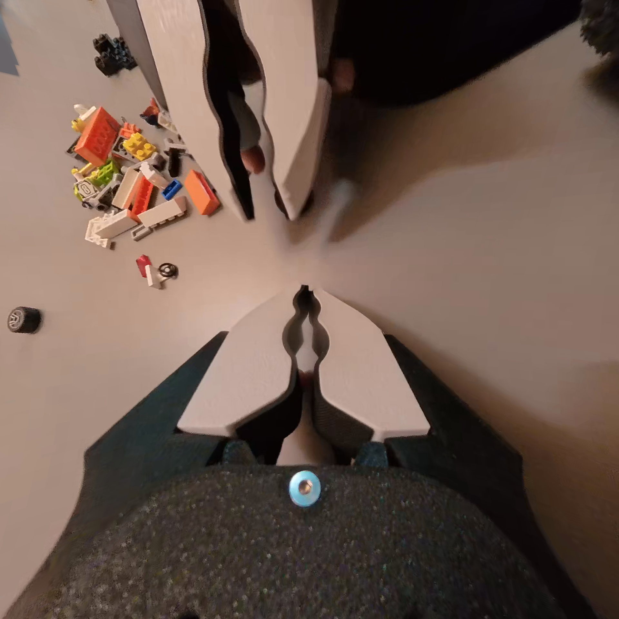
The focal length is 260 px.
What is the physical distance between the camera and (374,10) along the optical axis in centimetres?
15.1

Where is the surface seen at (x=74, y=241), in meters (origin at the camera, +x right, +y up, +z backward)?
(-0.197, 0.057, -0.218)

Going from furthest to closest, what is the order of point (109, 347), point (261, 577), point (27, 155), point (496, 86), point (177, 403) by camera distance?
point (27, 155) > point (109, 347) > point (496, 86) > point (177, 403) > point (261, 577)

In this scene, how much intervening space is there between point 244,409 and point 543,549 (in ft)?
0.21

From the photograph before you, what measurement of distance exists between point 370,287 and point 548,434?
4.07 inches

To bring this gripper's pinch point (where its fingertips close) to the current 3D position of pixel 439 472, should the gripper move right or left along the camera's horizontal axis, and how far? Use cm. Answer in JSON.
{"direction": "right", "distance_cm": 2.9}

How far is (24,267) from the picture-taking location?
22.8 centimetres

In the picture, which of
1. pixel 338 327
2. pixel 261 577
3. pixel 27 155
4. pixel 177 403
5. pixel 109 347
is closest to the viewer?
pixel 261 577

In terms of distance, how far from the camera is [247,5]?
9.1 centimetres

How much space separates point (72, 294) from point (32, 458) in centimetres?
12.1

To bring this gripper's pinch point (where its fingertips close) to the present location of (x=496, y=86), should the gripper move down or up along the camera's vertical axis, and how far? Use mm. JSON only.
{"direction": "up", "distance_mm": 117}

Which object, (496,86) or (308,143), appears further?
(496,86)

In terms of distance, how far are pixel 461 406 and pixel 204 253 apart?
0.17 metres

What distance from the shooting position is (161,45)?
10.3cm

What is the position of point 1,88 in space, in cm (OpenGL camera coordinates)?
(-35.2, 25.2, -29.6)

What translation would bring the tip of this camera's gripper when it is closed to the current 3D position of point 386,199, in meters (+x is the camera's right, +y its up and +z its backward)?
(0.046, 0.055, -0.010)

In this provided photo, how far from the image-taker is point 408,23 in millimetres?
147

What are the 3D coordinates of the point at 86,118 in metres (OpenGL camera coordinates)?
(-0.188, 0.161, -0.219)

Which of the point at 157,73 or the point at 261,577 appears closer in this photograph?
the point at 261,577

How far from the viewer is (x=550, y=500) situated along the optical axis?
110 mm

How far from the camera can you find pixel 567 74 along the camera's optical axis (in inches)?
5.46

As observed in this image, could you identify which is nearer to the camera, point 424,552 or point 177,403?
point 424,552

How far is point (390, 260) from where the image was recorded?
0.15 m

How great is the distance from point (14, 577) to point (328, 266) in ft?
0.95

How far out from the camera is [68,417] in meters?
0.18

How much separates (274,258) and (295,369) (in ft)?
0.34

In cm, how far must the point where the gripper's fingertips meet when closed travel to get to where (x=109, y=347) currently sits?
15.5
